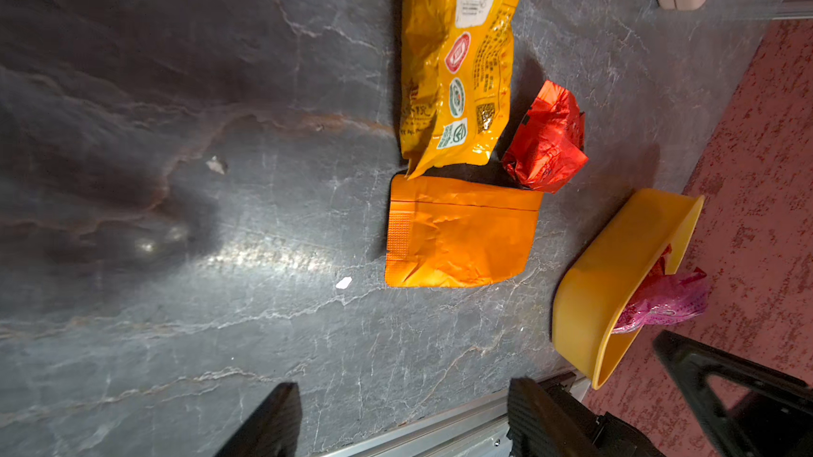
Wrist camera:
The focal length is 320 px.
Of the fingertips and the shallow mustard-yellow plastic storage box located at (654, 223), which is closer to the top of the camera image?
the shallow mustard-yellow plastic storage box located at (654, 223)
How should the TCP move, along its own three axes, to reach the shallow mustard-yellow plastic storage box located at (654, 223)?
right: 0.283 metres, down: 0.084 metres, forward: 0.256 metres
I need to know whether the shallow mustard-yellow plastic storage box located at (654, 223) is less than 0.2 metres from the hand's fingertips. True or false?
false
